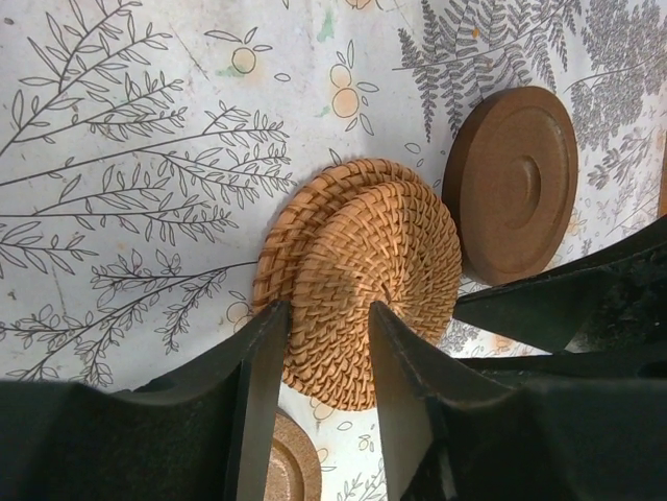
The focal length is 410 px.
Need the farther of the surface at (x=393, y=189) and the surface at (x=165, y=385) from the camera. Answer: the surface at (x=393, y=189)
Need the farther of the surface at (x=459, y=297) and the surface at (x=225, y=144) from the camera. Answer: the surface at (x=459, y=297)
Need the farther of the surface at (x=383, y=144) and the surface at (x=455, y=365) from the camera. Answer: the surface at (x=383, y=144)
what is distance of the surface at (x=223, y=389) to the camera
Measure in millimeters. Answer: 71 mm
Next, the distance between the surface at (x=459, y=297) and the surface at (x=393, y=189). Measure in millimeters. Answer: 73 mm
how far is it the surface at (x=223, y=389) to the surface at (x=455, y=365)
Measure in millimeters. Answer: 48 mm
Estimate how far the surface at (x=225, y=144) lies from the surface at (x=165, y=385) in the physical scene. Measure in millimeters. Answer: 87 mm
